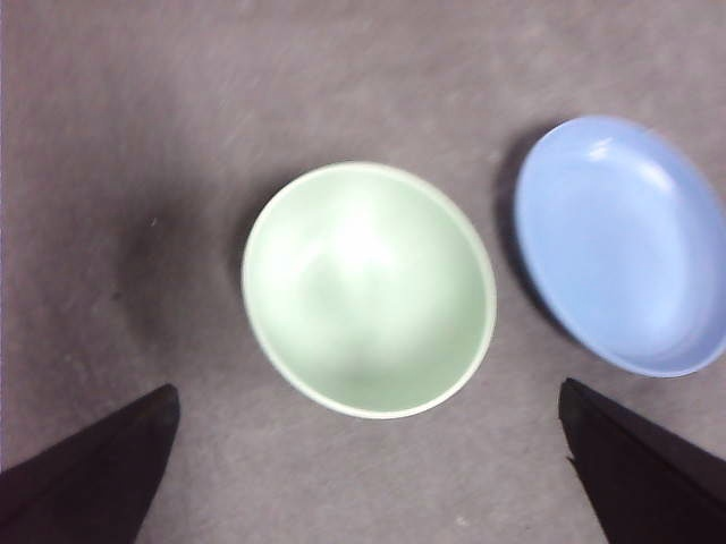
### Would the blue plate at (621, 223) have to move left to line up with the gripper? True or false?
True

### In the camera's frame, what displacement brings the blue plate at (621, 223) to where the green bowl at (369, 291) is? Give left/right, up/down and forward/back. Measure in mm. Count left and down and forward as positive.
[195, 50, -89]

